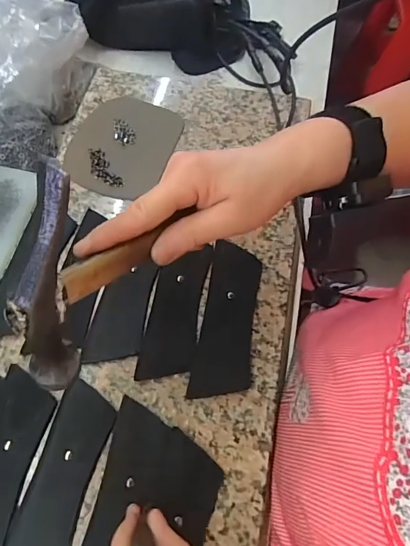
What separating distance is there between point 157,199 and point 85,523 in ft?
0.870

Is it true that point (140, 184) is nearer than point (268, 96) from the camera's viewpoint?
Yes

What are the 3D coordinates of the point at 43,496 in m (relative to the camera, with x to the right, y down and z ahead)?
(-0.135, 0.185, 0.314)

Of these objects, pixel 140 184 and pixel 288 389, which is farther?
pixel 140 184

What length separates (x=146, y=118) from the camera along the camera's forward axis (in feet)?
1.654

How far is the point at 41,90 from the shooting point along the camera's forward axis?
48.0 centimetres

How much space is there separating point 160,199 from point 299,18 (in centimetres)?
76.1

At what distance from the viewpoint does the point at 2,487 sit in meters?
0.312

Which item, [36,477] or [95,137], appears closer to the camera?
[36,477]

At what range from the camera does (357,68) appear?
1.378m

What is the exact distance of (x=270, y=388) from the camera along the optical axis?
37.3cm

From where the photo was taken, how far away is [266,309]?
40.8 cm

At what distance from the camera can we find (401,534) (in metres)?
0.195

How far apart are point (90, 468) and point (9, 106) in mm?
443

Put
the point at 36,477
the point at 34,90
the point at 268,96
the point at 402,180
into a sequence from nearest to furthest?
the point at 36,477 → the point at 402,180 → the point at 34,90 → the point at 268,96

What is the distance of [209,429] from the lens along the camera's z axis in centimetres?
35.3

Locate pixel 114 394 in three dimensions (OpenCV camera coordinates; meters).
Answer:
(-0.085, 0.110, 0.354)

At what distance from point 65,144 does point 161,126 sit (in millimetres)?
124

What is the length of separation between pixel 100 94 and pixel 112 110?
1.58 inches

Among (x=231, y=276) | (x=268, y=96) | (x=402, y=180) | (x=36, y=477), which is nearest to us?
(x=36, y=477)

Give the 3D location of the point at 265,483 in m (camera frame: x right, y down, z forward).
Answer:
(0.047, 0.174, 0.341)

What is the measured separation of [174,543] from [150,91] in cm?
51.0

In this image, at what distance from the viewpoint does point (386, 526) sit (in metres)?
0.204
